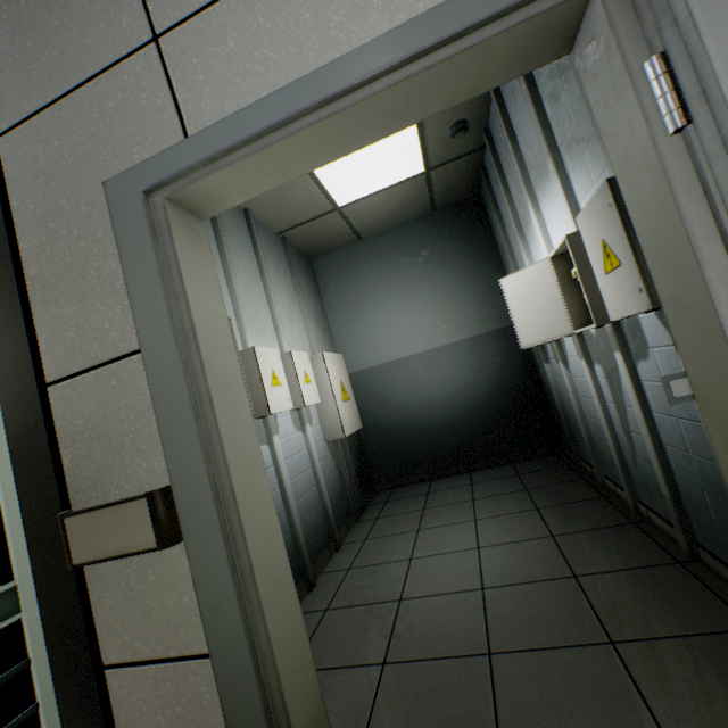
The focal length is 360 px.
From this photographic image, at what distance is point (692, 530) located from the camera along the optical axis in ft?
6.05

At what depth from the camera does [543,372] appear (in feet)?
13.4

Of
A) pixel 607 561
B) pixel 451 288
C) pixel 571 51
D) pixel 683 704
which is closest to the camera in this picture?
pixel 571 51

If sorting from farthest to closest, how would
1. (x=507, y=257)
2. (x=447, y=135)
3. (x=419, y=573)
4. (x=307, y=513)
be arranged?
1. (x=507, y=257)
2. (x=447, y=135)
3. (x=307, y=513)
4. (x=419, y=573)

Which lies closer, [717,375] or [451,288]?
[717,375]

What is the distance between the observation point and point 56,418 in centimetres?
132

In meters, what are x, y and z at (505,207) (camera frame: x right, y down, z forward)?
(1.38, -1.52, 3.55)

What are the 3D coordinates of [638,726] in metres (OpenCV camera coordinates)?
(0.88, 1.16, 1.17)

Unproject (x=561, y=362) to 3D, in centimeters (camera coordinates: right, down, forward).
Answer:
(168, -1, 310)

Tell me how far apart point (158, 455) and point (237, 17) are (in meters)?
1.43

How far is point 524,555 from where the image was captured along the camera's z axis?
2.33 m

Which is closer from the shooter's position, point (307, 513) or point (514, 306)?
point (514, 306)

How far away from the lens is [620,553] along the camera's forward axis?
2076mm

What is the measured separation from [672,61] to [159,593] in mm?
2015

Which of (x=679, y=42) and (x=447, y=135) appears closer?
(x=679, y=42)

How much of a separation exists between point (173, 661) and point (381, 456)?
3.75 metres

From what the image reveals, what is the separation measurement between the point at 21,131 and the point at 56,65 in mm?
279

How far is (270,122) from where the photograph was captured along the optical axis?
108 centimetres

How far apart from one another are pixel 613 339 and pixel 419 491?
293 cm

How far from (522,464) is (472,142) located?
136 inches

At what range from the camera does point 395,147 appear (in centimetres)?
321

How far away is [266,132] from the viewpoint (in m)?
1.10

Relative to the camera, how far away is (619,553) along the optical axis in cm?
208
